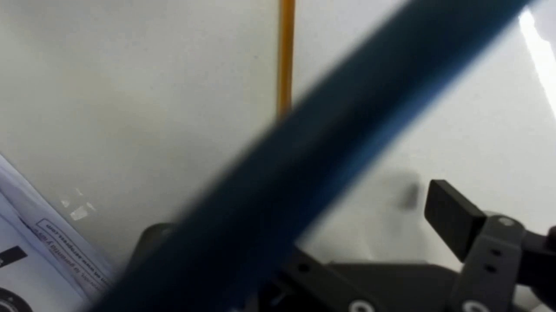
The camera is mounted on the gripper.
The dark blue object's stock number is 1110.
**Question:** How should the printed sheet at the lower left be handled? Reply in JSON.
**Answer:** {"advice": "Grip it gently by an edge and avoid creasing or tearing it."}

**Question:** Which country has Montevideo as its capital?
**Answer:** Uruguay

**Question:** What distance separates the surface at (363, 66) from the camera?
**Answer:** 5.8 inches.

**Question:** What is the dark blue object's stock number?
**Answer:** 1110

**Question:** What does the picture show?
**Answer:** A blurry dark blue bar-like object crosses the view diagonally in front of a pale, shiny surface, with a thin orange-brown strip at the top, black gripper parts at the bottom and printed material at the lower left.

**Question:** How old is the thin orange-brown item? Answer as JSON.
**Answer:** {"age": null, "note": "The photo can't show how old it is."}

